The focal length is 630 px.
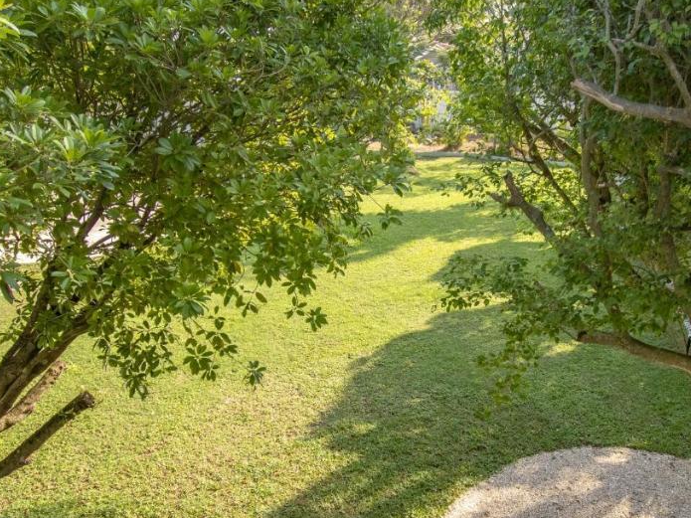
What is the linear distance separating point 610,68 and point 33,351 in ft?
11.3

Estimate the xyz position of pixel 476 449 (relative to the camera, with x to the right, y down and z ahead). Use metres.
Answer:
(1.16, 1.68, 5.34)

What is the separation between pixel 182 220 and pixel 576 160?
235 centimetres

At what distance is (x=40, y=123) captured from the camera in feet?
7.34

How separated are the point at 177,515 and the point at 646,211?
4.01 metres

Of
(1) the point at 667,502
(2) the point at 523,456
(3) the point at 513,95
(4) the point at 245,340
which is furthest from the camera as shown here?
(4) the point at 245,340

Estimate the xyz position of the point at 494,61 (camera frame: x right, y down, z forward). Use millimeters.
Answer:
(907, -1183, 3833)

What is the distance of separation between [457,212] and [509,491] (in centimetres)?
922

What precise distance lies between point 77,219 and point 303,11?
141 centimetres

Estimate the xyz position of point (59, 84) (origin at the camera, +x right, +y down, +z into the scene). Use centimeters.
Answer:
(-125, -76, 294)

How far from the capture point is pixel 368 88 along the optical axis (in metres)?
3.13

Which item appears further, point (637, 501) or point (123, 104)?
point (637, 501)

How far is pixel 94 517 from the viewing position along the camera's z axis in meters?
4.91

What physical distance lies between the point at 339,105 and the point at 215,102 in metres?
0.69

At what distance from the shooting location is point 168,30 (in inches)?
95.7

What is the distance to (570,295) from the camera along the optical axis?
318 centimetres

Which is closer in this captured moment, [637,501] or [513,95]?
[513,95]

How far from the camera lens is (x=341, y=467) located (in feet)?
17.4

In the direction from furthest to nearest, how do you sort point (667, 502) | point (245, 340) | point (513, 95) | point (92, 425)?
point (245, 340) → point (92, 425) → point (667, 502) → point (513, 95)

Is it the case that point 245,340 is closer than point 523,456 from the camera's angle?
No

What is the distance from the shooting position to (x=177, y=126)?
284cm

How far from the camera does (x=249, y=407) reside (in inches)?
254

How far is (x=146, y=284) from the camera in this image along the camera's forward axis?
8.44 feet
